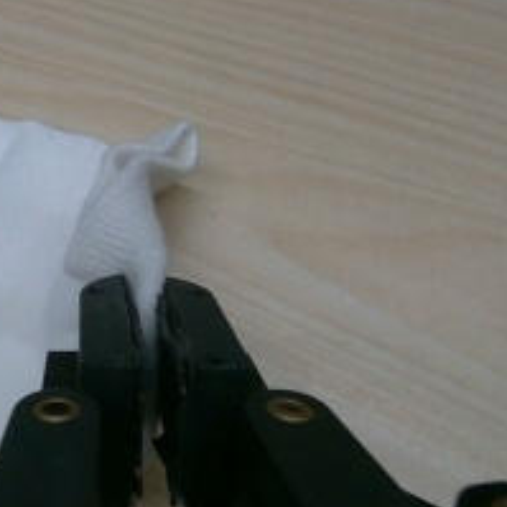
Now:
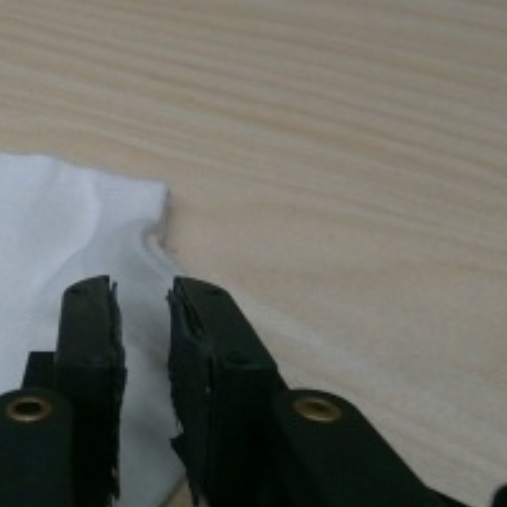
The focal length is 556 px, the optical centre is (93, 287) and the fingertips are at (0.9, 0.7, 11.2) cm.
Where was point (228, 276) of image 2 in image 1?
[264, 240]
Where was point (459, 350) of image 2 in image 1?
[485, 312]
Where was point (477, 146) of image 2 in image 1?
[500, 126]
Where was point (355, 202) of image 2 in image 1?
[385, 175]
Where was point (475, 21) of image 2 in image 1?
[496, 10]
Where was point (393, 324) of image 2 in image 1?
[423, 288]
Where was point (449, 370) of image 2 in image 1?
[476, 331]
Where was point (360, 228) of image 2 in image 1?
[390, 198]
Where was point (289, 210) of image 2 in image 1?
[322, 180]
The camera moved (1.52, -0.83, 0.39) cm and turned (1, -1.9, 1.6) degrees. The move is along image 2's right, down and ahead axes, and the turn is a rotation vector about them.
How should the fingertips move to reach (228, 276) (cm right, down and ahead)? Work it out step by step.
Match in image 1: (264, 240)
Lens distortion: small
Corrected for the turn = (264, 240) rotated by (-1, 1.9, -1.6) degrees = (283, 244)
Disparity in x = 283 - 228 = 55 px
Pixels from centre = 283 - 93 = 190 px
Depth = (focal length * move right - pixels from centre * move ahead) / disparity = (556 * 1.52 - 190 * 0.39) / 55 = (845.12 - 74.1) / 55 = 771.02 / 55 = 14.0 cm
Right of the camera = (x - centre x) * depth / focal length = (228 - 93) * 14.0 / 556 = 3.4 cm
Down from the camera = (y - centre y) * depth / focal length = (276 - 287) * 14.0 / 556 = -0.3 cm
From the fingertips = (right, down, depth) - fingertips = (3.4, -0.3, 14.0) - (0.9, 0.7, 11.2) = (2.5, -1.0, 2.8) cm
Between the fingers? no
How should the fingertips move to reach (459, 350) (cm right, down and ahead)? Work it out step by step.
Match in image 1: (485, 312)
Lens distortion: small
Corrected for the turn = (485, 312) rotated by (-1, 1.9, -1.6) degrees = (514, 311)
Disparity in x = 514 - 459 = 55 px
Pixels from centre = 514 - 93 = 421 px
Depth = (focal length * move right - pixels from centre * move ahead) / disparity = (556 * 1.52 - 421 * 0.39) / 55 = (845.12 - 164.19) / 55 = 680.93 / 55 = 12.4 cm
Right of the camera = (x - centre x) * depth / focal length = (459 - 93) * 12.4 / 556 = 8.2 cm
Down from the camera = (y - centre y) * depth / focal length = (350 - 287) * 12.4 / 556 = 1.4 cm
From the fingertips = (right, down, depth) - fingertips = (8.2, 1.4, 12.4) - (0.9, 0.7, 11.2) = (7.3, 0.7, 1.2) cm
Between the fingers? no
